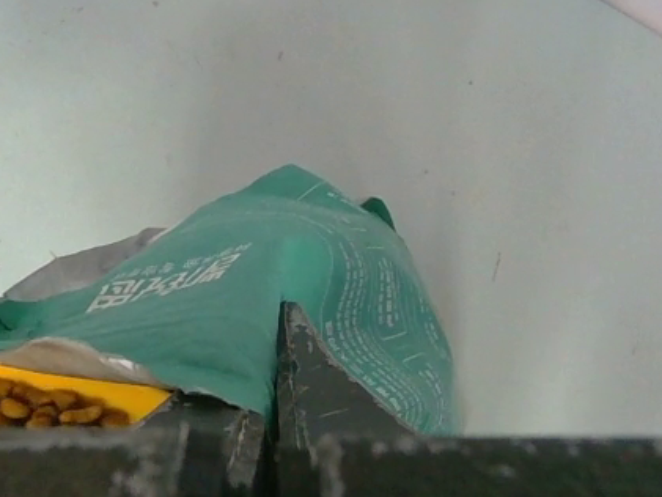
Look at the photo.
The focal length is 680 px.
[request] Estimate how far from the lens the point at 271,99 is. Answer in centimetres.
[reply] 52.5 cm, roughly.
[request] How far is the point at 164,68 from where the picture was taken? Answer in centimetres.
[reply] About 49.9 cm.
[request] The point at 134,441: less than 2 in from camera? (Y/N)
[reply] Y.
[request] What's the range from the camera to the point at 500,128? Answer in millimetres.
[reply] Depth: 596 mm.
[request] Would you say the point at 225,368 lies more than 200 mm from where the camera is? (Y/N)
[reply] N.
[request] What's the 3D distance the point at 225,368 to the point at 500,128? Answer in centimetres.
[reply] About 53.6 cm.
